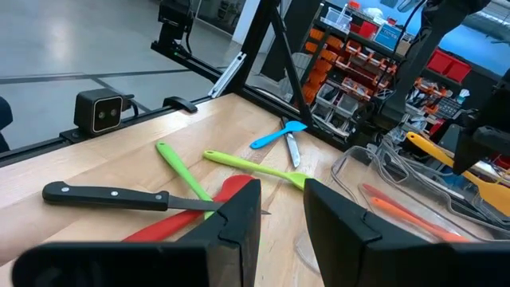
The end effector reaches the handle at pixel (60, 194) with its fingertips after moving 18.0 cm left, 6.1 cm down and 9.4 cm forward.
Relative to my fingers, the green spoon at pixel (296, 178) is on my right.
For the fingertips to be even with the green spoon at pixel (296, 178), the arm must advance 27.5 cm.
